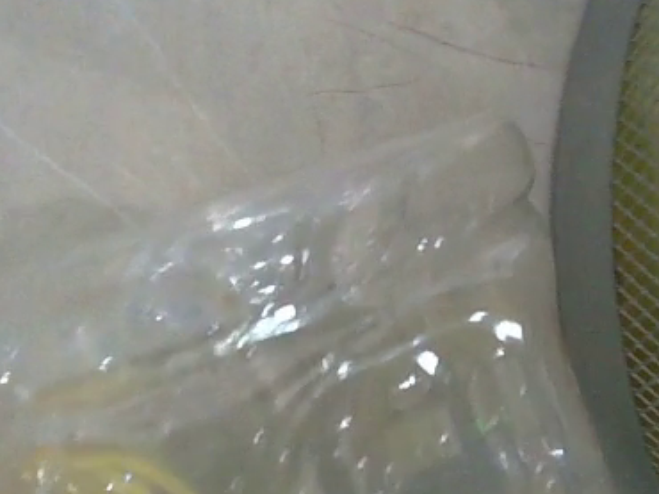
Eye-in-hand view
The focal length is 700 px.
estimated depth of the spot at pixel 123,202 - 109mm
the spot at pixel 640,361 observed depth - 116mm
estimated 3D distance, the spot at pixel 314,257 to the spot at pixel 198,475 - 38mm
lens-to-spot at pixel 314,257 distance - 116mm
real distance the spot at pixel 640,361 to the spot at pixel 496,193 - 40mm
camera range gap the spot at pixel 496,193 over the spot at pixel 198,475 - 22mm
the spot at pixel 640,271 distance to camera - 115mm
